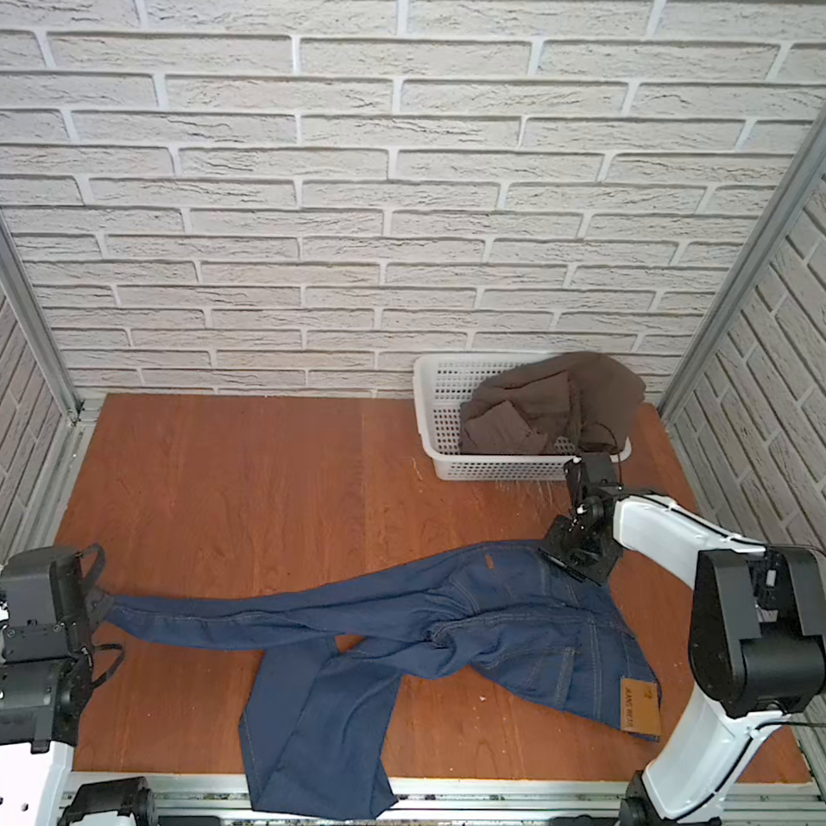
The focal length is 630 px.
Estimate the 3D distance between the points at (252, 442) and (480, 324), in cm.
48.1
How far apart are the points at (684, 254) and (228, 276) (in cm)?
76.2
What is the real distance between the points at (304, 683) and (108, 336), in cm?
71.9
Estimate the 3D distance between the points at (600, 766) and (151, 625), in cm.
61.7
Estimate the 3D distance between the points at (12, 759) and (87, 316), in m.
0.853
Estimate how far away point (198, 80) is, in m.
0.832
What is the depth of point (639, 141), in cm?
90.1
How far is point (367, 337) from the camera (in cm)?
116.6
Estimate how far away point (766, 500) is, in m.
0.999
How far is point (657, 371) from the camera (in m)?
1.227
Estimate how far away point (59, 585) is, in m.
0.535
